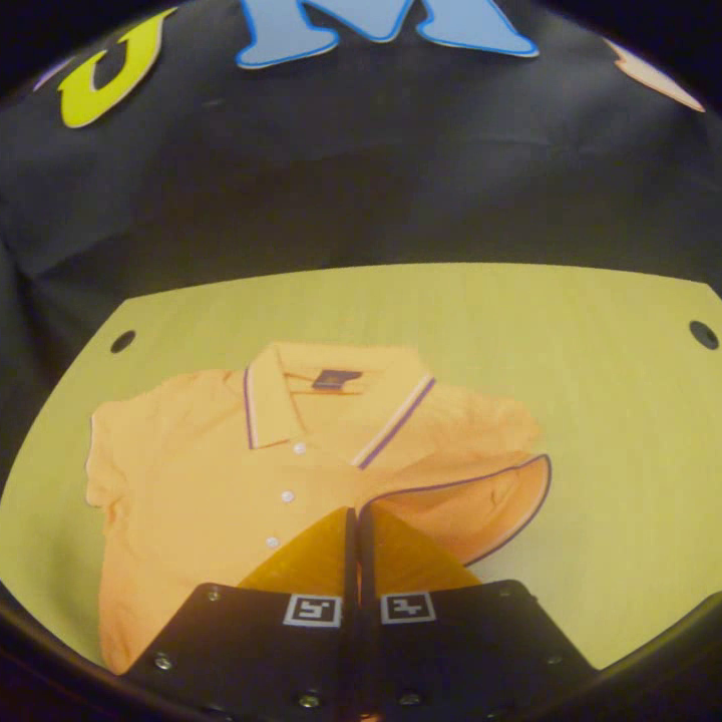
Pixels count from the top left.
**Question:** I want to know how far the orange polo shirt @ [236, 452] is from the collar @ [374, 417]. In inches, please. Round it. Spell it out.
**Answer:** five inches

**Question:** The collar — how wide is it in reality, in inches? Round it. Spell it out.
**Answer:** six inches

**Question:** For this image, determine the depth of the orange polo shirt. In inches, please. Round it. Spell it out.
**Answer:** ten inches

